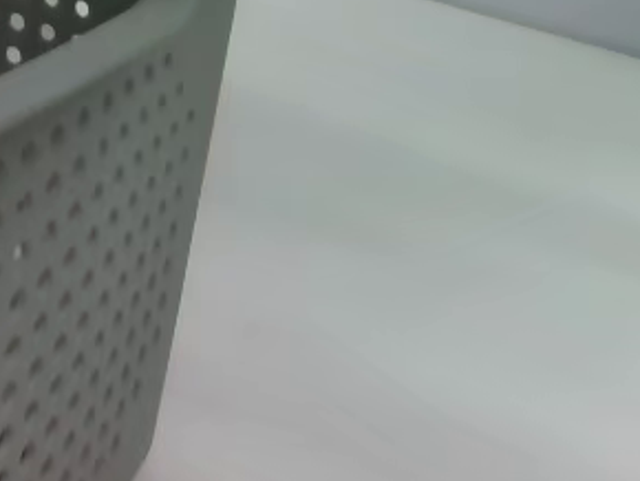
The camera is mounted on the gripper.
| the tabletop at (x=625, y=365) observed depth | 19.4 in |
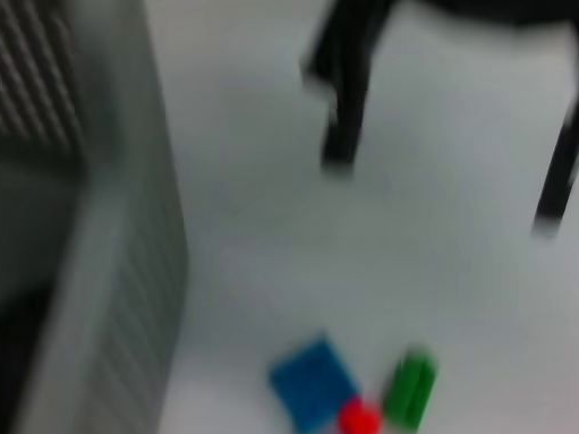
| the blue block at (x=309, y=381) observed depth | 12.1 in |
